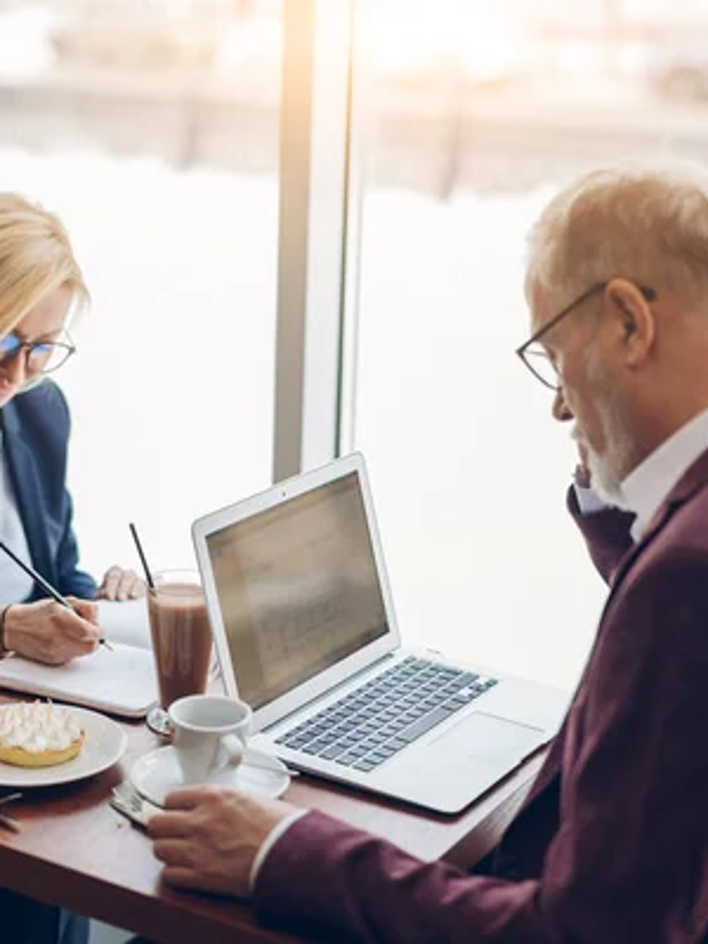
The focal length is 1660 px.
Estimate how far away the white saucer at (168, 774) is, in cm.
181.9
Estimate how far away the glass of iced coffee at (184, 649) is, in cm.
198.1
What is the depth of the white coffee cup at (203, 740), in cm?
177.3
